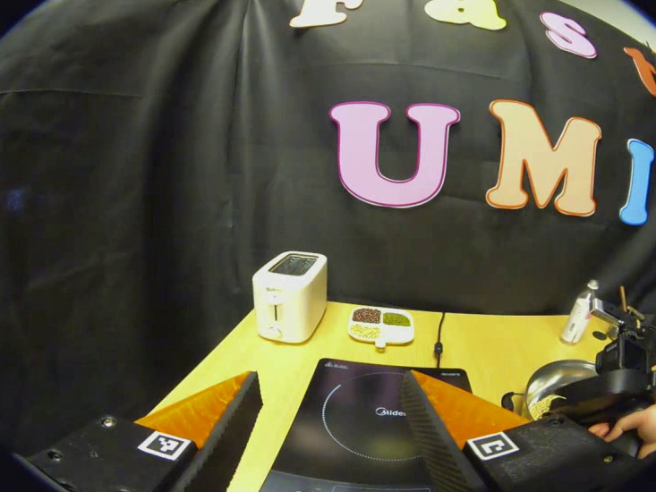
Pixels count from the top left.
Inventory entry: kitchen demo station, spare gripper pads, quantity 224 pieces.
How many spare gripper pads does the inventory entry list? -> The entry lists 224 pieces.
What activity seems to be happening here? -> Handling food in a metal pan
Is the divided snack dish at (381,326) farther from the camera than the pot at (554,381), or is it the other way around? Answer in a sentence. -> Between the divided snack dish at (381,326) and the pot at (554,381), the greater distance from the camera belongs to the divided snack dish.
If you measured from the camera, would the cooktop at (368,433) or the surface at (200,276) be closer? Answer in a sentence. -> Of the two, the cooktop at (368,433) and the surface at (200,276), the one nearest the camera is the cooktop at (368,433).
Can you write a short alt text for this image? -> A gripper's view of a table with kitchen items, in front of a black cloth decorated with large colourful letters.
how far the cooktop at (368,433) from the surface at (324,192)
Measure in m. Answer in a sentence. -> The direct distance between the cooktop at (368,433) and the surface at (324,192) works out to 0.658 m.
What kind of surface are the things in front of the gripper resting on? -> They are on a light yellow wood-coloured table with a black curtain behind it.
